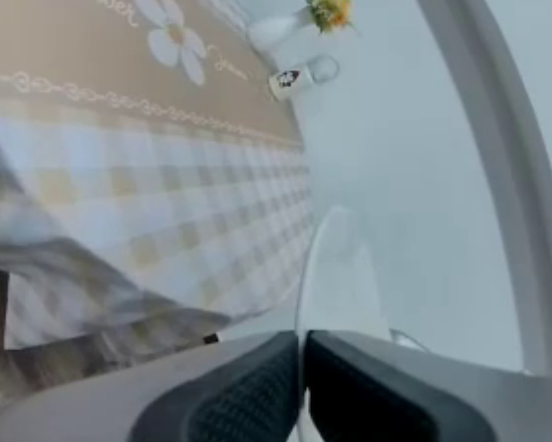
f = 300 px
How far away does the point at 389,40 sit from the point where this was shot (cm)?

roughly 87.5 cm

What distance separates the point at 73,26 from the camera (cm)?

roughly 23.8 cm

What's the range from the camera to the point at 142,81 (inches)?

roughly 13.0 in

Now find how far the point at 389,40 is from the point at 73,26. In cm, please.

roughly 98.8 cm

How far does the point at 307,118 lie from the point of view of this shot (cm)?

roughly 101.8 cm

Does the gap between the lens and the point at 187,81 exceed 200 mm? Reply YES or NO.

YES

